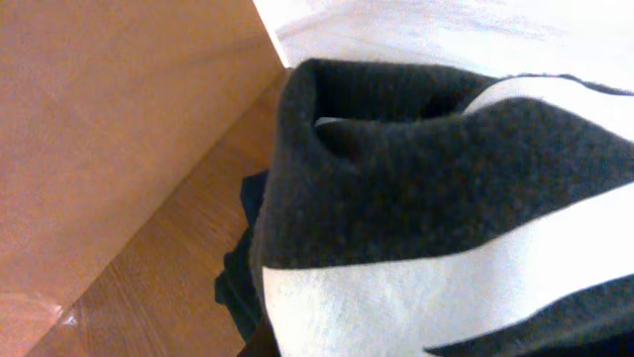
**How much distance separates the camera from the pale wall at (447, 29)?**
About 28.3 cm.

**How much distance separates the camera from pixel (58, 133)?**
About 33.0 cm.

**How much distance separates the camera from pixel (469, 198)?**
About 5.9 cm.

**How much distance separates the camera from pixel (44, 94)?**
About 30.9 cm.

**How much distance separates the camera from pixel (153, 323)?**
About 35.7 cm.

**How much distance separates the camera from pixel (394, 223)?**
About 6.0 cm.

